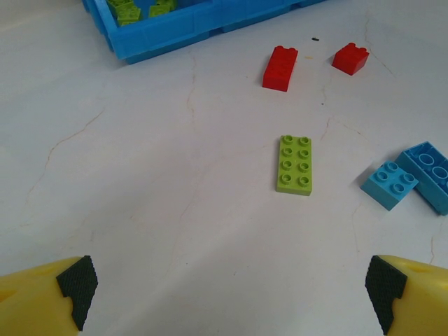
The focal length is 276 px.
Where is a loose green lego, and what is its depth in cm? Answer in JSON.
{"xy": [294, 164], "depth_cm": 26.4}
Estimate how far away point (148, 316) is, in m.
0.200
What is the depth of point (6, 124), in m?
0.315
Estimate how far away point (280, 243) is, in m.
0.230
